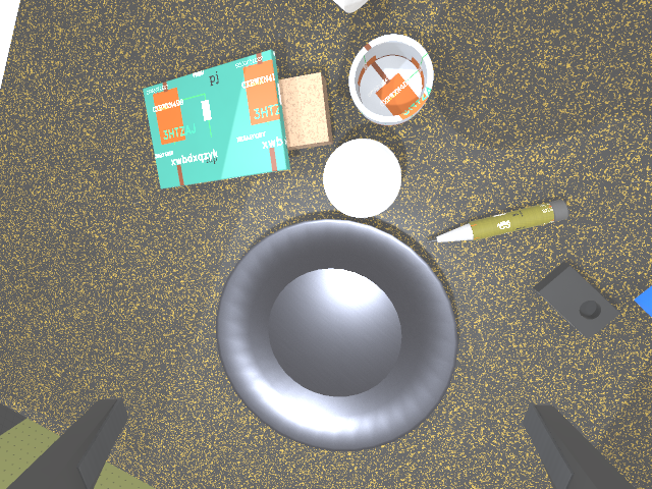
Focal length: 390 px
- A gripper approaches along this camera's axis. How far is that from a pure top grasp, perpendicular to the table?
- approx. 13°
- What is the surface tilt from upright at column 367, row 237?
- approx. 71°
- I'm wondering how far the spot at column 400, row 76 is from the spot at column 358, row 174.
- approx. 0.11 m
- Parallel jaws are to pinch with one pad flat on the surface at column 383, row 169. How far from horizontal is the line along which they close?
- approx. 52°
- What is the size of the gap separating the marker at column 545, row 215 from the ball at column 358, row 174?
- approx. 0.05 m
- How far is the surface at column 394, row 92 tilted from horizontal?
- approx. 0°
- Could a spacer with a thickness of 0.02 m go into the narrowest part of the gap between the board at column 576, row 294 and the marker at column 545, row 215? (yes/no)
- yes
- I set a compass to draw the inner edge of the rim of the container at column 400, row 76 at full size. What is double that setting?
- approx. 0.06 m
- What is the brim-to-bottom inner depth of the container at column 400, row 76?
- approx. 0.03 m
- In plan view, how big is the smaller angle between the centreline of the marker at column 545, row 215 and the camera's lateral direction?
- approx. 16°
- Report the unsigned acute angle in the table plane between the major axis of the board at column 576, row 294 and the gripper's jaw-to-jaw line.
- approx. 42°
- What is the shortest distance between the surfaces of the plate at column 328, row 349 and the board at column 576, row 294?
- approx. 0.08 m
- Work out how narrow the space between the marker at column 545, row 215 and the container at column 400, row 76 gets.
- approx. 0.10 m
